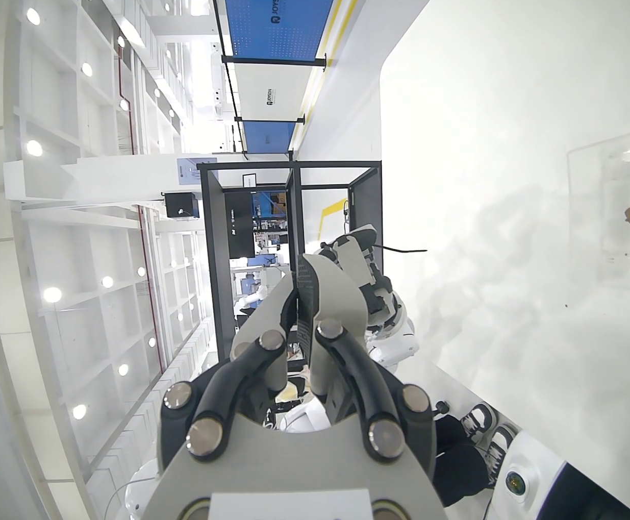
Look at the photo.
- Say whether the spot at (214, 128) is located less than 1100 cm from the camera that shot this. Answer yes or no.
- Yes
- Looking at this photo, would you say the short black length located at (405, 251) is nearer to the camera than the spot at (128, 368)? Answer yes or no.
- Yes
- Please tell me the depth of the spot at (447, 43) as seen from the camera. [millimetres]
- 345 mm
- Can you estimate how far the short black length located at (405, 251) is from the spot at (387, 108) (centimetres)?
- 32.1 cm
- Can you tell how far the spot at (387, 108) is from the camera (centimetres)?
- 52.6 cm
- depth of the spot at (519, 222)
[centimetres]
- 27.5 cm
